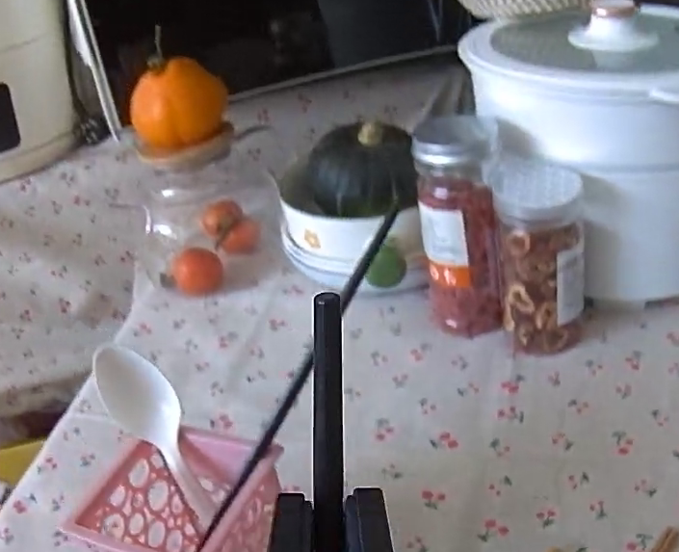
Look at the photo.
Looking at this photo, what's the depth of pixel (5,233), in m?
About 0.718 m
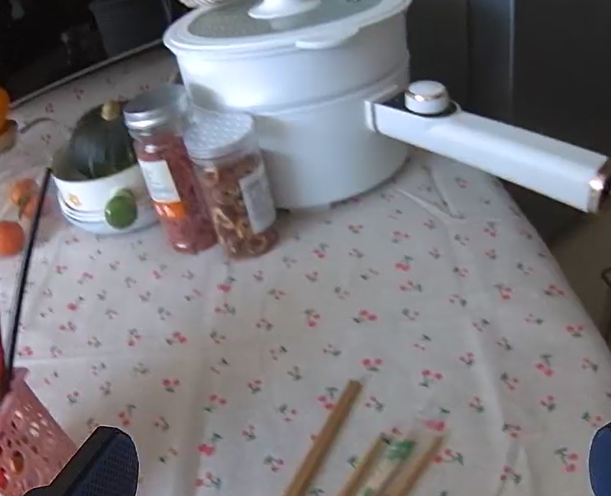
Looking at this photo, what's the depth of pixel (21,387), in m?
About 0.276 m
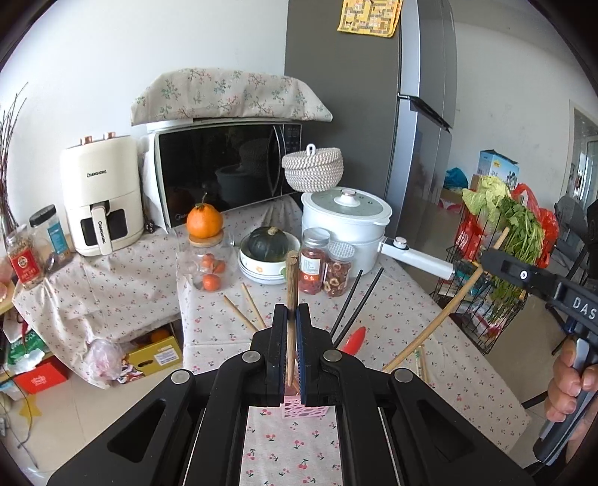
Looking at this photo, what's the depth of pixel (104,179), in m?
About 0.386 m
